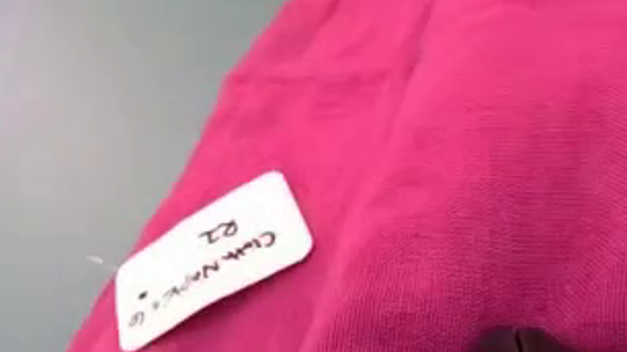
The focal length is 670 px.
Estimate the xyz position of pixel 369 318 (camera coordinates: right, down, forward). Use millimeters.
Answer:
(10, 26, 121)

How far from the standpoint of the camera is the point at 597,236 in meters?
0.112

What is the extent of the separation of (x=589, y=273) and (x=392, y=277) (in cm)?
3.6

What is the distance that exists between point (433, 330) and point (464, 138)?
40mm

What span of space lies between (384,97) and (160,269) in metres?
0.069

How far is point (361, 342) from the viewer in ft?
0.395

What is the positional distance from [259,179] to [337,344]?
6.1cm

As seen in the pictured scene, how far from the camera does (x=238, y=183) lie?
0.178m

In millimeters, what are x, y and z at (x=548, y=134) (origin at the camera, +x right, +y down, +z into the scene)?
(46, -9, 125)

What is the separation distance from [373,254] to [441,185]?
1.9cm

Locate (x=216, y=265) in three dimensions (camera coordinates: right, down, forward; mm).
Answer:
(-22, 21, 163)

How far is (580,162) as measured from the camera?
0.393 feet

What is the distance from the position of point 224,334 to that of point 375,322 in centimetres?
4.7

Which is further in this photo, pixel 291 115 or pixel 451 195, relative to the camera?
pixel 291 115

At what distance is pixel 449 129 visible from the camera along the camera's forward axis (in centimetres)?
13.4

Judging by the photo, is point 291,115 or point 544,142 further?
point 291,115

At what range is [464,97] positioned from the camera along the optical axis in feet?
0.451

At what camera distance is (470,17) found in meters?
0.151

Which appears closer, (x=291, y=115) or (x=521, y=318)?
(x=521, y=318)

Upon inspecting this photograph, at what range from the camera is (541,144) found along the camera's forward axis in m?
0.124

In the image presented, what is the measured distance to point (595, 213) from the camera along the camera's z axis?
0.114 meters
